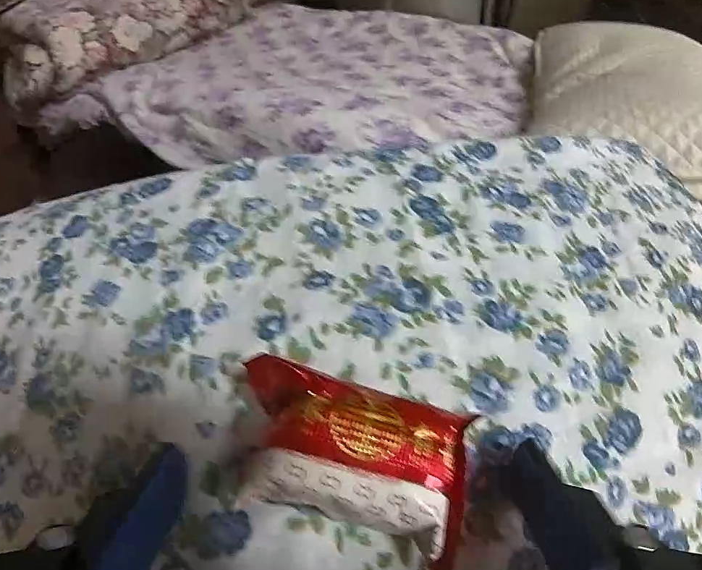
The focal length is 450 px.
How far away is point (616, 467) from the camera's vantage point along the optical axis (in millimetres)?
108

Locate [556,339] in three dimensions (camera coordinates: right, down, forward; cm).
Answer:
(7.0, 1.8, 14.0)

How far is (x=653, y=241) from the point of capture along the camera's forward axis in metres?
0.17

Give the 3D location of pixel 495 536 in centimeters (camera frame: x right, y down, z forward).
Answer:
(3.8, 6.5, 9.8)

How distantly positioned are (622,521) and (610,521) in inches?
1.63

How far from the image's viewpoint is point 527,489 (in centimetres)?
9.1

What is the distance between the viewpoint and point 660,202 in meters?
0.20

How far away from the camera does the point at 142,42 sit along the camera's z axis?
2.807 feet

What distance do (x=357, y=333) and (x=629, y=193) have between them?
0.555 ft

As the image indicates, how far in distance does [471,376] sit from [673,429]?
7.5cm

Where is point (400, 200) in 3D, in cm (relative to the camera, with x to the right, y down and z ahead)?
(2.1, -3.6, 18.8)

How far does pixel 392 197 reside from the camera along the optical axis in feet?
0.62

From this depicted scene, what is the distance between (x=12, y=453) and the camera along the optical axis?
0.11 meters

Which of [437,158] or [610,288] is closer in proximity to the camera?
[610,288]

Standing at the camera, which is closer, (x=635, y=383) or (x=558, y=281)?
(x=635, y=383)

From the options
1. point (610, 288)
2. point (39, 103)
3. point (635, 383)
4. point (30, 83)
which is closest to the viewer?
point (635, 383)

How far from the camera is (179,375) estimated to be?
0.13 meters

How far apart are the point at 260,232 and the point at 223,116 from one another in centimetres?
49.2

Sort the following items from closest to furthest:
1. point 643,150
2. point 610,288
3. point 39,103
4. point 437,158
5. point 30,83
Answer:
point 610,288, point 437,158, point 643,150, point 30,83, point 39,103

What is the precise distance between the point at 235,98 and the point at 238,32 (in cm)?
59.8

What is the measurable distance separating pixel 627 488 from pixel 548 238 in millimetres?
106

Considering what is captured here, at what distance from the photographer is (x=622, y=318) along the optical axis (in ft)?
0.48
